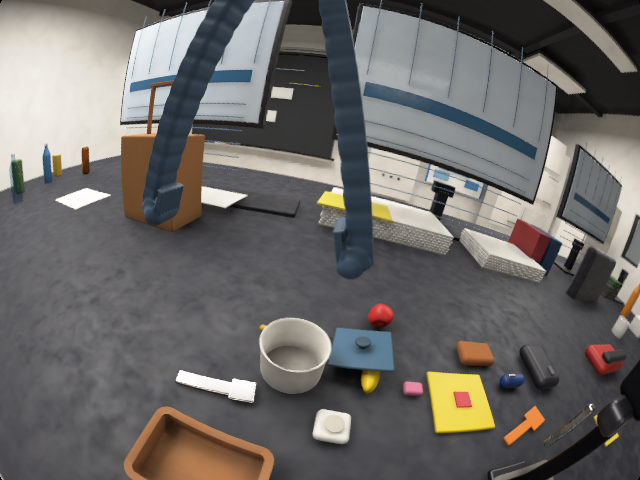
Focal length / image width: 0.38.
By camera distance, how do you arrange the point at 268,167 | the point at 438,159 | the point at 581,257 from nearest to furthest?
the point at 438,159 → the point at 581,257 → the point at 268,167

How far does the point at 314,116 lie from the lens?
403.0 centimetres

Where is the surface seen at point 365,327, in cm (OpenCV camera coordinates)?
(9.5, 18.2, 47.2)

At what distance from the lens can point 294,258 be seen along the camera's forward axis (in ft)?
2.225

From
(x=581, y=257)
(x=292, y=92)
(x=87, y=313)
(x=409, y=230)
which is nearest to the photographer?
(x=87, y=313)

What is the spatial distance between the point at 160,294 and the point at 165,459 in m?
0.341

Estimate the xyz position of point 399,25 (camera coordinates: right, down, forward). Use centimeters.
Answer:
(39.9, -107.7, 81.6)

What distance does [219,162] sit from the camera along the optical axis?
4.784 meters

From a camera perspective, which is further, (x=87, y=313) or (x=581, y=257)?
(x=581, y=257)

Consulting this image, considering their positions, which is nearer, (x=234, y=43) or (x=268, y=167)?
(x=234, y=43)

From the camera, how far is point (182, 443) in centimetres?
18.8

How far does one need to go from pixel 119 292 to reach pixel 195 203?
0.442 meters

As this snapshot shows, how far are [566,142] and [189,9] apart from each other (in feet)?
26.115

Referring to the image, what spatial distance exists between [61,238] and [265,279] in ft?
2.410

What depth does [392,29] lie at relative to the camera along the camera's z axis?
2.735 feet

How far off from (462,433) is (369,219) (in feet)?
1.269

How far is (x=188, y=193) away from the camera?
70.0cm

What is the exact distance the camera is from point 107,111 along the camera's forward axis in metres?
2.427

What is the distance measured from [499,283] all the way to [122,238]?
1356 mm

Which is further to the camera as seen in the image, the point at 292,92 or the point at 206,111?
the point at 292,92

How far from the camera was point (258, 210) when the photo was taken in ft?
3.121

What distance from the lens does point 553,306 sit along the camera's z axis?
0.650m

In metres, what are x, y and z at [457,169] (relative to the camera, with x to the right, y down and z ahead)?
(0.715, -0.366, 1.070)
